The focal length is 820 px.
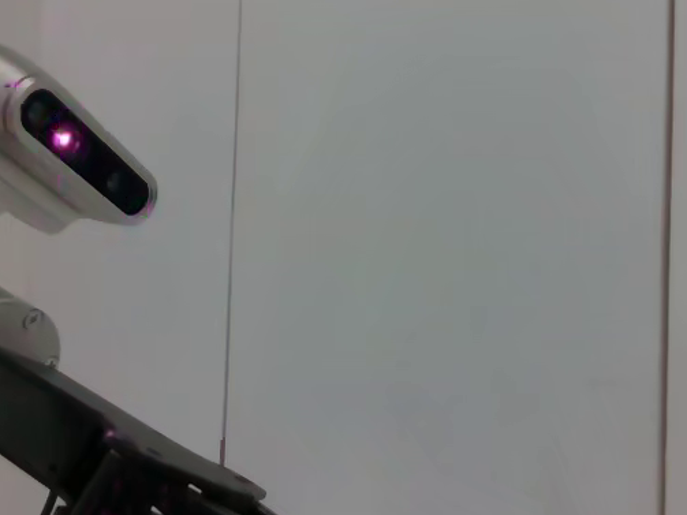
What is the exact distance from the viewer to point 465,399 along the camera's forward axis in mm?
483

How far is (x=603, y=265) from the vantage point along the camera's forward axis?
16.90 inches

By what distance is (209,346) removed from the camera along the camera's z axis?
64.5cm

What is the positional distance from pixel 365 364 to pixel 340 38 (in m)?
0.22

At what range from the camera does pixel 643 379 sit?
41.2cm

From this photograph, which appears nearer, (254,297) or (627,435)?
(627,435)

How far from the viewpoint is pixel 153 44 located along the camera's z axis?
716 millimetres

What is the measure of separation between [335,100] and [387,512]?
10.81 inches

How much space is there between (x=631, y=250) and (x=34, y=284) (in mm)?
608

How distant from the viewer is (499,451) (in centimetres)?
46.6

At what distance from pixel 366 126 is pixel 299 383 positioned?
18.2 centimetres

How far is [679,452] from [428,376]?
0.15 metres

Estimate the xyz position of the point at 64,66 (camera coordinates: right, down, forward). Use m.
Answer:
(-0.264, -0.181, 0.811)

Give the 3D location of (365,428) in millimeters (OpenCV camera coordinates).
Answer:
(14, 111, 532)

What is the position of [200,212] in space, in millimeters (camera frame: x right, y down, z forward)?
(-113, -36, 662)

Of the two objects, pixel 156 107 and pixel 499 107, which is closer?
pixel 499 107

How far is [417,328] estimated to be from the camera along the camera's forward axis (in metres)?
0.51

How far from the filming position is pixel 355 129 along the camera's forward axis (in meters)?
0.55

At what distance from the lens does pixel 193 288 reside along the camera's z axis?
662 mm

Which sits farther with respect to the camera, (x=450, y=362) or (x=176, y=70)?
(x=176, y=70)

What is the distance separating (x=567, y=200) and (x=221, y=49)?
1.072ft
